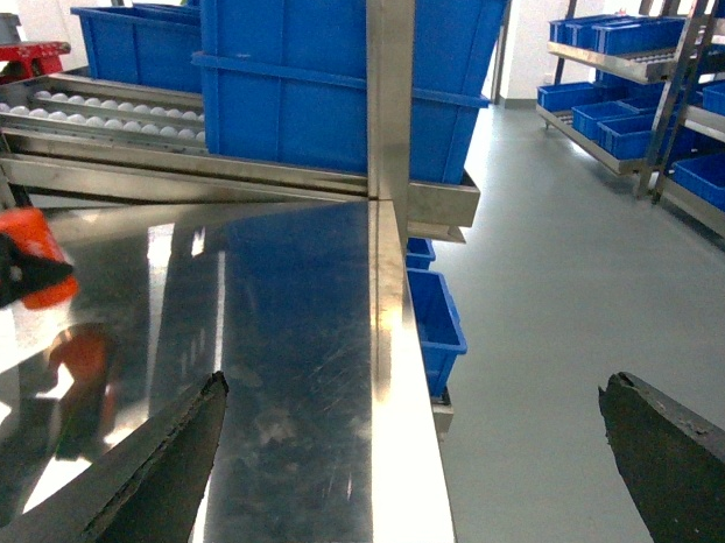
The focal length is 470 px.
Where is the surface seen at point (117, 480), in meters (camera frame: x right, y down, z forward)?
(-0.037, 0.032, 0.071)

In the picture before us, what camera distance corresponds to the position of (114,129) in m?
0.944

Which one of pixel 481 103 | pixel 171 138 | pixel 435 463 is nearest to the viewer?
pixel 435 463

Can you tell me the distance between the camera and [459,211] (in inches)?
32.56

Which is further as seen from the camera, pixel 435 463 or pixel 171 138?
pixel 171 138

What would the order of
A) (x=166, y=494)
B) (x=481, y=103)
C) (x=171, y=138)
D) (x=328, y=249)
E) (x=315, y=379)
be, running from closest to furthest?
(x=166, y=494) < (x=315, y=379) < (x=328, y=249) < (x=481, y=103) < (x=171, y=138)

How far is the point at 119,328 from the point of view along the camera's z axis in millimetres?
467

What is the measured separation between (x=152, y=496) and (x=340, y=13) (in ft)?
2.492

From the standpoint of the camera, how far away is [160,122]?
1.042 metres

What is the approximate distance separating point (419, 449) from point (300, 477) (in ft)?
0.284

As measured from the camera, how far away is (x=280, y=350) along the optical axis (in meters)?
0.435

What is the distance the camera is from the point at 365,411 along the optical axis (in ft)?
1.202

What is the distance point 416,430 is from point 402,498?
0.058 meters

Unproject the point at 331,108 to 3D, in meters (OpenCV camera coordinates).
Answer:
(-0.051, -0.269, 0.776)

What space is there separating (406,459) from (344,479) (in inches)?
1.81

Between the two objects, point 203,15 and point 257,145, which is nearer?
point 203,15

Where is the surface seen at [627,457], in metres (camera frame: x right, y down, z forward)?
(0.051, 0.036, 0.088)

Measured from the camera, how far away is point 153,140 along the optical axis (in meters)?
0.960

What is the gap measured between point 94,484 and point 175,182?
75.9cm

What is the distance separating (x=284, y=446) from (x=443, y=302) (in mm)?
961

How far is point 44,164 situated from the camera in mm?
739

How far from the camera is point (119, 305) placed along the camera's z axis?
1.642ft

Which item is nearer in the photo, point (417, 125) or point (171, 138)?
point (417, 125)
